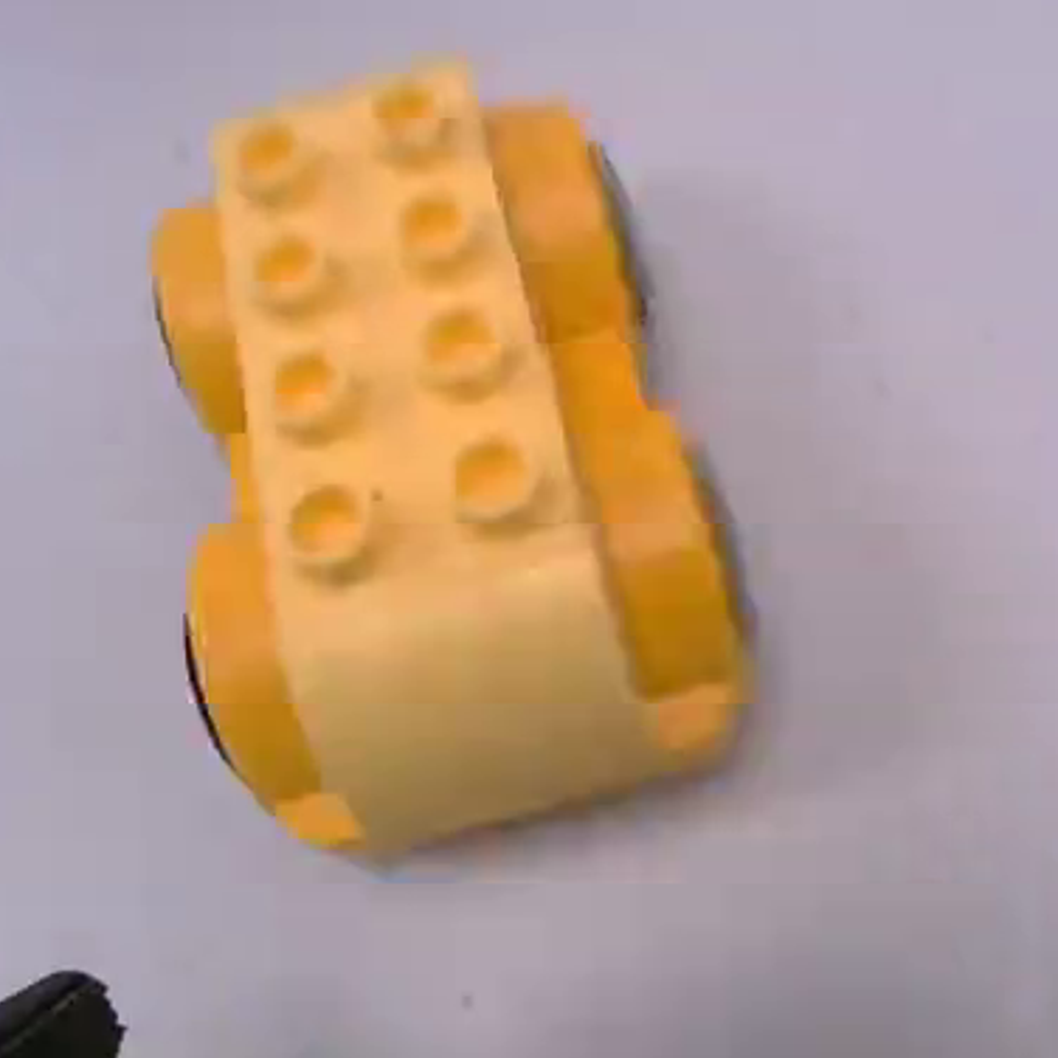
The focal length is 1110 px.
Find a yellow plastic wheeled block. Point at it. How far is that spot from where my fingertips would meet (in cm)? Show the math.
Where the fingertips would meet: at (647, 1031), depth ≈ 9.5 cm
Yellow plastic wheeled block: at (440, 476), depth ≈ 10.3 cm
Forward = object depth - fingertip depth = 10.3 - 9.5 = 0.8 cm
Right of the fingertips ≈ -1.9 cm
Down from the fingertips ≈ -4.9 cm
Distance = √(forward² + right² + down²) = √(0.8² + (-1.9)² + (-4.9)²) = 5.3 cm
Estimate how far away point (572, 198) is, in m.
0.123
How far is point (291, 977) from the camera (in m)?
0.128
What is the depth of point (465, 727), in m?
0.101
